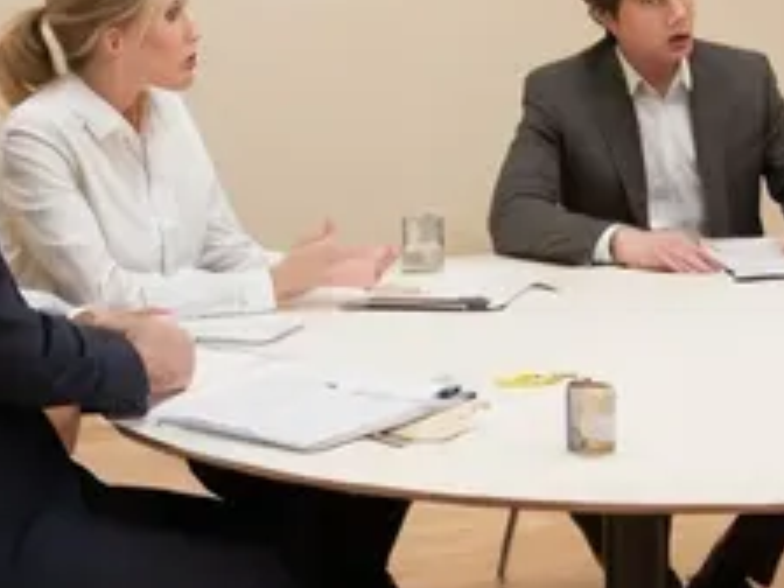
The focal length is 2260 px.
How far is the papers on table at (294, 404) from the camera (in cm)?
281.2
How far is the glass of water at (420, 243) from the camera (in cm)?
384.4
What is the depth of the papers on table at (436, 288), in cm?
370.7
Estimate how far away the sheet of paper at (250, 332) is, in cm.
336.2
